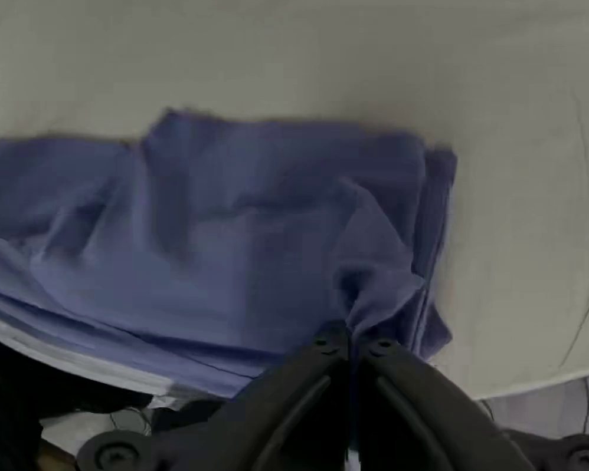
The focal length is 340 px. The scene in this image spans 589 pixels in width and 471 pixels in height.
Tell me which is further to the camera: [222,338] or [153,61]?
[153,61]

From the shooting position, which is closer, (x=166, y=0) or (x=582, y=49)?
(x=582, y=49)

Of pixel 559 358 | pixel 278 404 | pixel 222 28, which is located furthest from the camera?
pixel 222 28

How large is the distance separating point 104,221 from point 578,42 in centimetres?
41.4

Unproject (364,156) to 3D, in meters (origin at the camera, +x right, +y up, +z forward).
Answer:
(0.043, 0.049, 0.200)

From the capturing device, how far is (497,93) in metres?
0.195

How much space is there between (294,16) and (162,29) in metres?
0.123

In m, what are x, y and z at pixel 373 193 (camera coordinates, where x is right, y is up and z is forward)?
(0.046, 0.025, 0.192)

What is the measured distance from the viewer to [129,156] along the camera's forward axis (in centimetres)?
23.2

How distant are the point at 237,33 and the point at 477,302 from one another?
267 millimetres

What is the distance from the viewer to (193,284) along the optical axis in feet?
0.671

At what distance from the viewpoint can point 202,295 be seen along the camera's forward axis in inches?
8.03

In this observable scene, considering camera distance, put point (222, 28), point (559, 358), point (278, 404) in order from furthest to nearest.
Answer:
point (222, 28), point (559, 358), point (278, 404)

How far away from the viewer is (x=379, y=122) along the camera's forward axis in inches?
8.21

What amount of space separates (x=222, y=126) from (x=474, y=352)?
22.5 centimetres

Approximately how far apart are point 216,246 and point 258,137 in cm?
7.6

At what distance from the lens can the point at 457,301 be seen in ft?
0.618

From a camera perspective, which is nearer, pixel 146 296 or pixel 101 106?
pixel 146 296

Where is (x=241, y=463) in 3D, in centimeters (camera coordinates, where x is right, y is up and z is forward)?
(-1.1, -4.2, 5.3)

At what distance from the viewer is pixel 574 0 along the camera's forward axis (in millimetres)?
185

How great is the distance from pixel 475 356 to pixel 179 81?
290mm

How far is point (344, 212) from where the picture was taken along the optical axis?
7.64 inches

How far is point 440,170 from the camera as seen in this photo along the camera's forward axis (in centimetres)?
19.1
